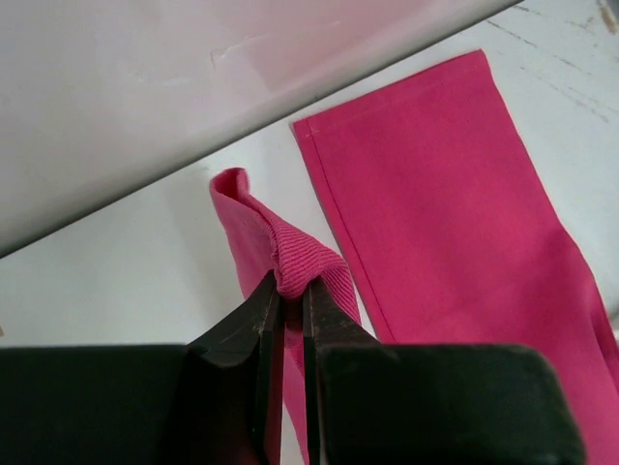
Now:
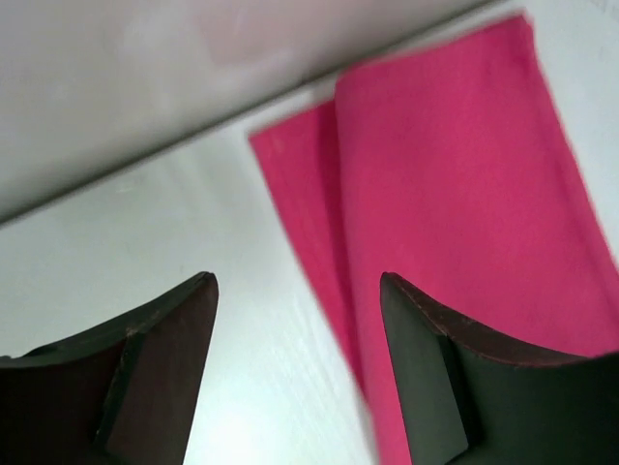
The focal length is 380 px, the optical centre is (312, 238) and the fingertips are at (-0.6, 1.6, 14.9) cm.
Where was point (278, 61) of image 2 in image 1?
[303, 81]
